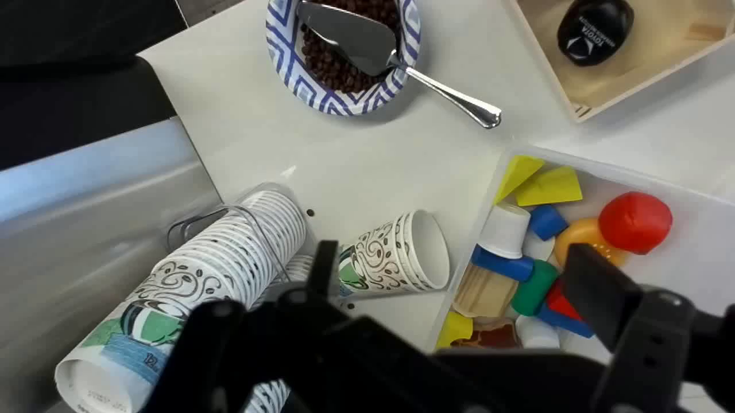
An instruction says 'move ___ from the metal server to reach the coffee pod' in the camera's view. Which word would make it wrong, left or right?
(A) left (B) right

(A)

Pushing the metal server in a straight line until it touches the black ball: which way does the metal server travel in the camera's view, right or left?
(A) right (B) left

(A)

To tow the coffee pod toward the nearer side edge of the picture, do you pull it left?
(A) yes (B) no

(B)

